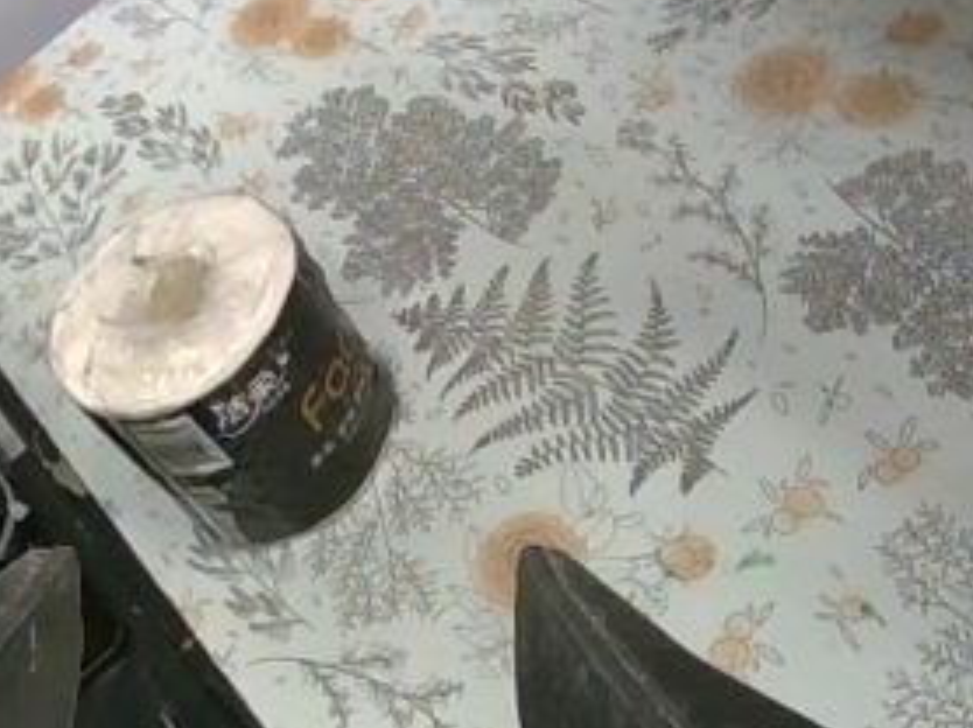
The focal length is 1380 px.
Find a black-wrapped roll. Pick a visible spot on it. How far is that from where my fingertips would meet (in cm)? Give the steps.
Where the fingertips would meet: pixel (292, 584), depth ≈ 14.9 cm
Black-wrapped roll: pixel (208, 341), depth ≈ 48.1 cm
Forward = object depth − fingertip depth = 48.1 − 14.9 = 33.2 cm
Right of the fingertips ≈ -3.3 cm
Down from the fingertips ≈ -4.2 cm
Total distance = √(forward² + right² + down²) = √(33.2² + (-3.3)² + (-4.2)²) = 33.6 cm
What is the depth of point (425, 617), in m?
0.511
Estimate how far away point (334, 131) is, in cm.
66.8
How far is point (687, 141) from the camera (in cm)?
57.8
